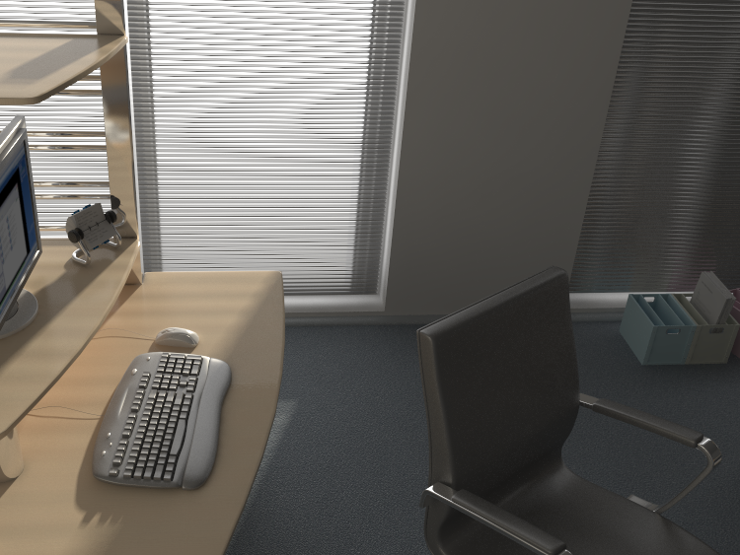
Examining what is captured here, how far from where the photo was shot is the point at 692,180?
3.74 metres

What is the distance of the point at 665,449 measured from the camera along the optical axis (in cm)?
324

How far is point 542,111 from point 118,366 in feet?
6.44

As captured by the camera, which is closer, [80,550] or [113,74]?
[80,550]

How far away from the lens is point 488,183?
353 cm

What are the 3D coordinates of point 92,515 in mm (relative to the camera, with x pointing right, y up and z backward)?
(-573, -491, -1785)

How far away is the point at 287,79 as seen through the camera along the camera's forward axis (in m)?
3.26

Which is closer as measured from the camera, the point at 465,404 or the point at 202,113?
the point at 465,404

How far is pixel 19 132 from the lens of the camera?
6.71 feet

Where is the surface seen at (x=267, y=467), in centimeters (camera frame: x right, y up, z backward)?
(-35, -65, -298)

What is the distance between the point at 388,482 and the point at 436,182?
1.21 metres

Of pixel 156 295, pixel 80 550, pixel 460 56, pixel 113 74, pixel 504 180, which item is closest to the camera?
pixel 80 550

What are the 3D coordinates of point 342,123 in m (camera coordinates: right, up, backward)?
(-0.11, 0.59, -3.37)

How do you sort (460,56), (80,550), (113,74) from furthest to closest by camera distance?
(460,56)
(113,74)
(80,550)

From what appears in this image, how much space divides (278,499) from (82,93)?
1.43 meters

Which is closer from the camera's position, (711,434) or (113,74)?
(113,74)

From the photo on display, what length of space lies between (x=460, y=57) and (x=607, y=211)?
3.29 feet

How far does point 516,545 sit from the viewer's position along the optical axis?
2.12 m

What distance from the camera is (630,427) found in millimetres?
3327

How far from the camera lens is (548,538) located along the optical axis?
177 cm

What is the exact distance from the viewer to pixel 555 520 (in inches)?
86.3

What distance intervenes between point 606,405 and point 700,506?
102cm

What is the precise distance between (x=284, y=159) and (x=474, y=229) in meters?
0.83
